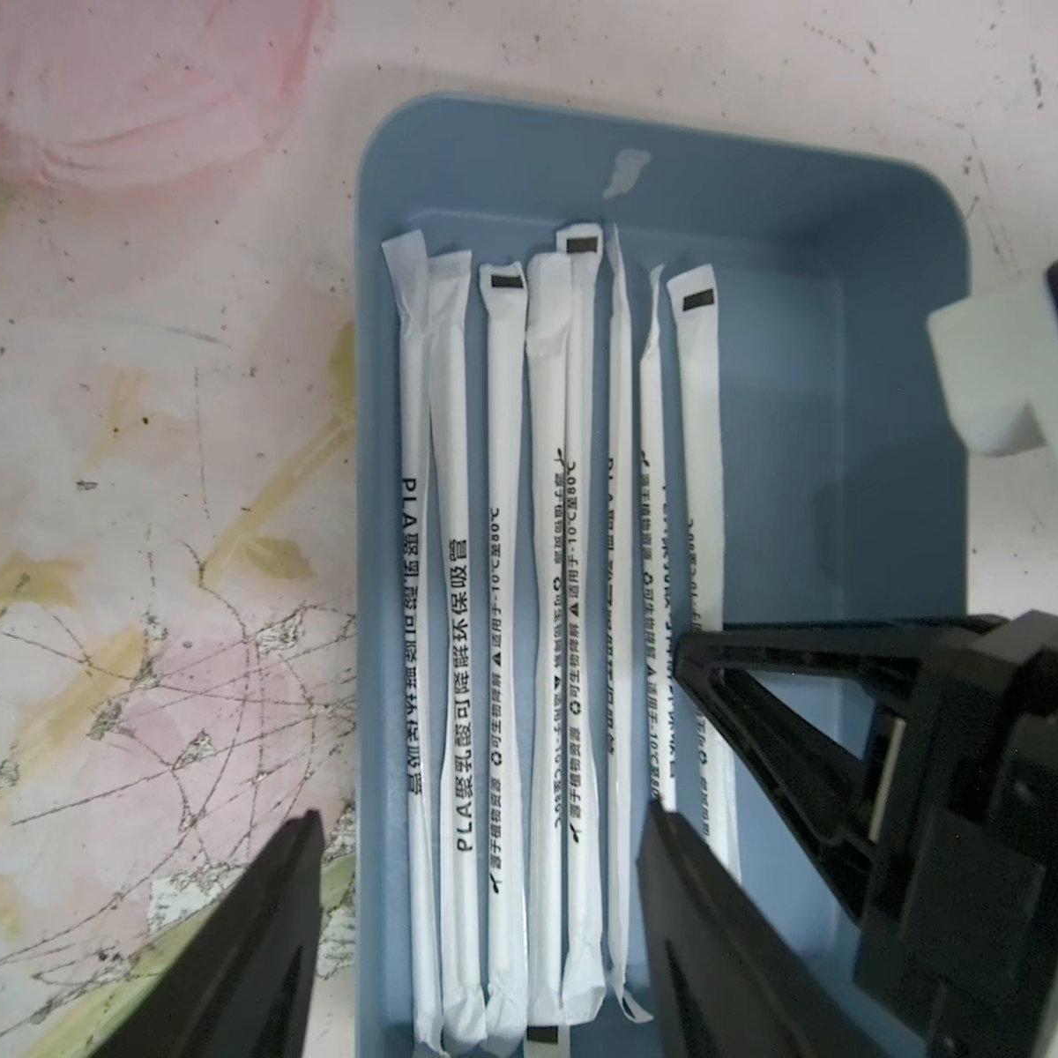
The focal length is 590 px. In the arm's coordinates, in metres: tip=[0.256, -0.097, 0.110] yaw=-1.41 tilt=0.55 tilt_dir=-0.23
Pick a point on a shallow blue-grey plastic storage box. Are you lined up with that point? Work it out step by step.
Shallow blue-grey plastic storage box: at (827, 236)
Where the gripper would land: (422, 705)
Offset right in the picture ~ 0.140 m
Offset up in the picture ~ 0.147 m
Picture right, in the arm's axes = (cos(yaw), sin(yaw)) = (cos(-1.41), sin(-1.41)) = (0.160, -0.987)
Picture up, in the arm's axes = (-sin(yaw), cos(yaw)) = (0.987, 0.160)
Move = offset right * picture right + offset up * picture up = 0.140 * (0.160, -0.987) + 0.147 * (0.987, 0.160) = (0.167, -0.115) m
New position = tip + move = (0.256, -0.097) + (0.167, -0.115) = (0.423, -0.212) m
Distance to move = sqrt(0.167**2 + (-0.115)**2) = 0.203 m
Lined up (within 0.02 m)? 0.203 >= 0.02, so no
